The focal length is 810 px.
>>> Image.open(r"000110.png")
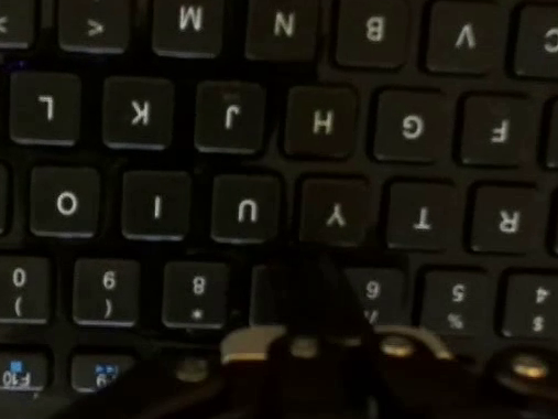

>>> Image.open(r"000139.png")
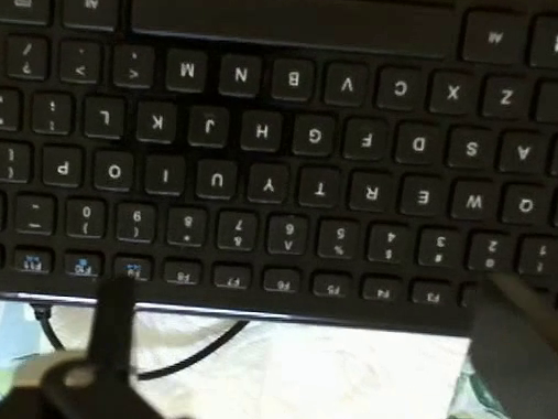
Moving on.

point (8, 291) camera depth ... 30 centimetres.
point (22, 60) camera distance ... 27 centimetres.
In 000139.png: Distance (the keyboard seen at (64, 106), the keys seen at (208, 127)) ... 5 centimetres.
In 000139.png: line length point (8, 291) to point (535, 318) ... 21 centimetres.
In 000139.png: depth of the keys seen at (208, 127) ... 29 centimetres.
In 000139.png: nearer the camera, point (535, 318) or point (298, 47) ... Point (535, 318).
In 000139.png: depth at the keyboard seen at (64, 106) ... 28 centimetres.
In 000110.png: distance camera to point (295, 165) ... 17 centimetres.
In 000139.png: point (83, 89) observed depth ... 28 centimetres.
